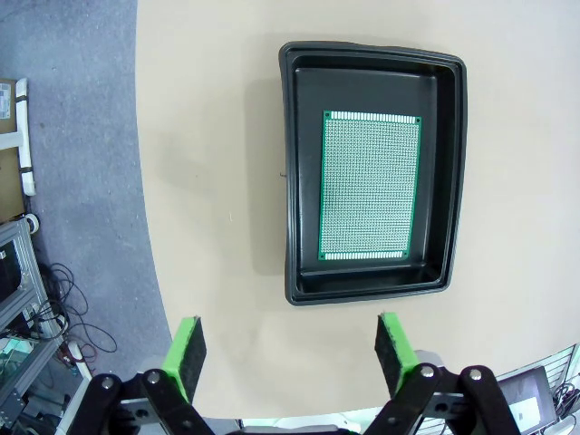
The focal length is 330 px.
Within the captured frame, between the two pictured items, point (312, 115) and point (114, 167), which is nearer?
point (312, 115)

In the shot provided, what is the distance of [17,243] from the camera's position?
3.090 feet

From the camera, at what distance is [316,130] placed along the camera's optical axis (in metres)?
0.236

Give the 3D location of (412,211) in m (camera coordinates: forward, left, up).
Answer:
(0.261, -0.102, 0.008)

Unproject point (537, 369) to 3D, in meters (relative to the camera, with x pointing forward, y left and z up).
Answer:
(0.545, -0.573, -0.342)

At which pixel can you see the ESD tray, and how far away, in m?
(291, 180), 0.215 m

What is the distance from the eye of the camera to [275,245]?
0.866ft

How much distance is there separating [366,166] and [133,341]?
1.409 m

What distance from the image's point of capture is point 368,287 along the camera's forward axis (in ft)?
0.840

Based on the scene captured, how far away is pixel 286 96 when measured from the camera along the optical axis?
198 mm

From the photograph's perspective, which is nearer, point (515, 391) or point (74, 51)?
point (515, 391)

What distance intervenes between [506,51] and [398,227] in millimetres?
197

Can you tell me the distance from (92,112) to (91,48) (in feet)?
0.801

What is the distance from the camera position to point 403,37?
218 millimetres

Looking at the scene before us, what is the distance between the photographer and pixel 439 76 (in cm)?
22.1

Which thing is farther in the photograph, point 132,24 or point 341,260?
point 132,24

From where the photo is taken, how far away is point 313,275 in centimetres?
26.9

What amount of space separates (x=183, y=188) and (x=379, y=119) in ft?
0.524
